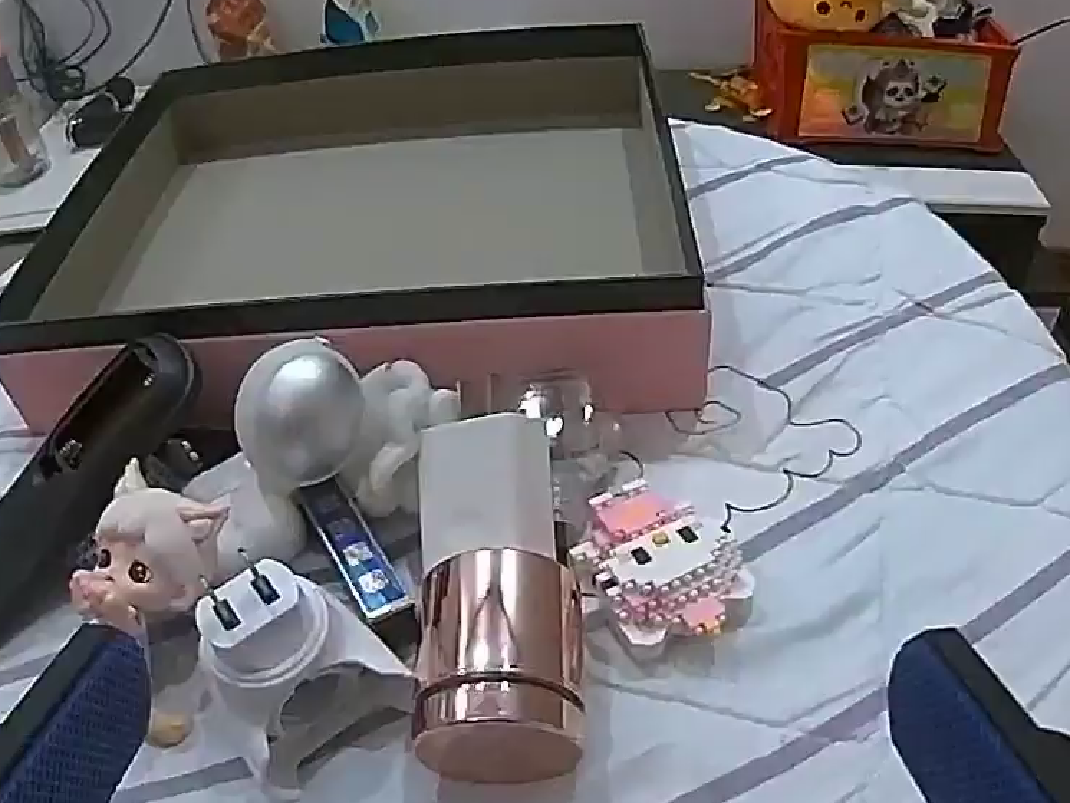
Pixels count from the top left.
Question: If you measured from the camera, would the apparently pink box or the silver ball seen at (302, 390) be closer?
Answer: I'd say the silver ball.

Question: Jaw opening for the silver ball seen at (302, 390)? Answer in inches.
Answer: About 1.6 inches.

Question: distance from the small doll seen at (151, 565) to the apparently pink box seen at (470, 207)? Answer in inches.
Answer: The distance is about 9.7 inches.

Question: If I'm looking through this camera, how far away is the small doll seen at (151, 565)? Answer in inches.
Answer: I'd say 9.7 inches.

